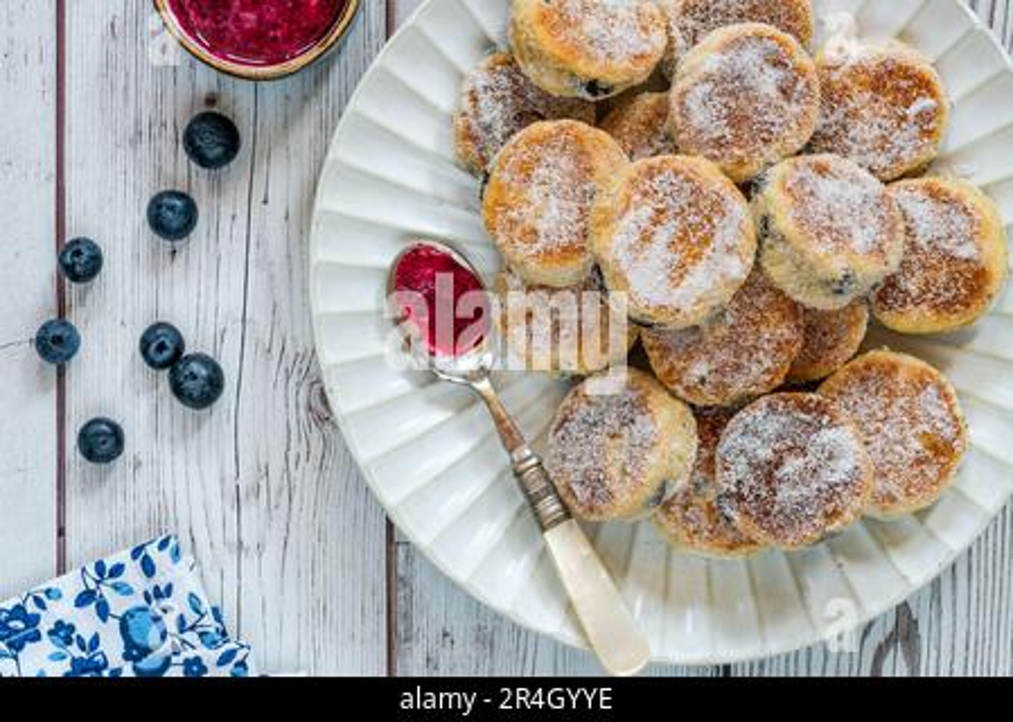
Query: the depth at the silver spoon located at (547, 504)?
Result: around 0.562m
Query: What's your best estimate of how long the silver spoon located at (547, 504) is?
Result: around 0.140m
